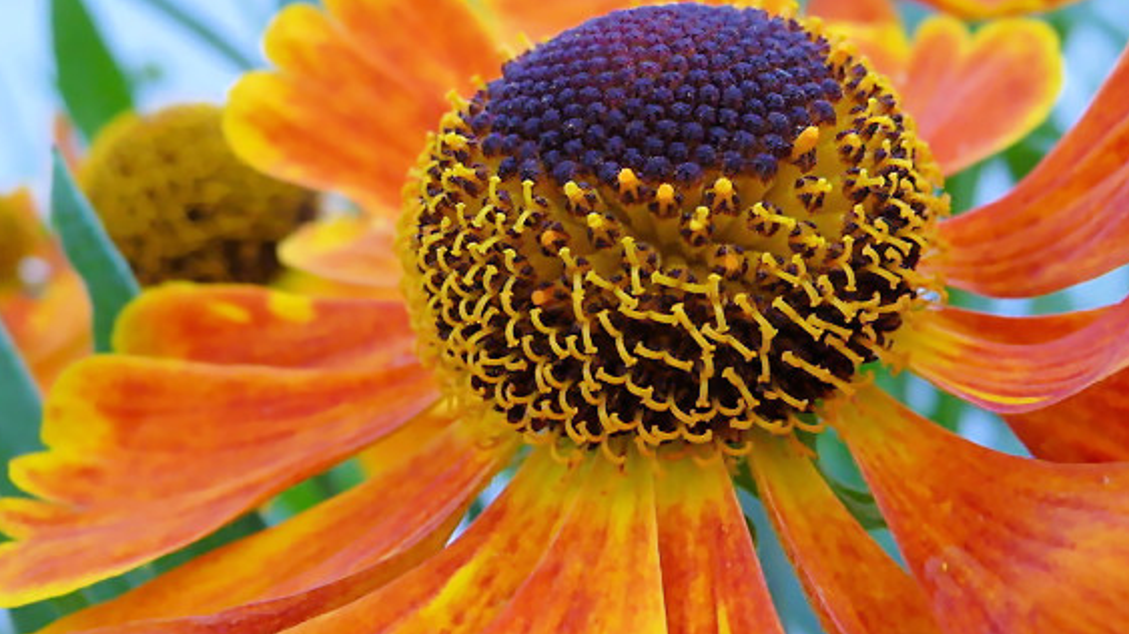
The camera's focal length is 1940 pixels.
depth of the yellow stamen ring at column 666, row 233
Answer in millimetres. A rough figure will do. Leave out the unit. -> 77
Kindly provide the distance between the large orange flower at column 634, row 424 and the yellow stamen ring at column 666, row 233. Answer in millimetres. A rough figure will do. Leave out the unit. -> 8
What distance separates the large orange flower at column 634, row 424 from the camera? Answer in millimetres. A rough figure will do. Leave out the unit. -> 77
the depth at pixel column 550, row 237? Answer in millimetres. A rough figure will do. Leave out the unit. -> 78
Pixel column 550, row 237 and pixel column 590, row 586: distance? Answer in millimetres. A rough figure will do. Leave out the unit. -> 14
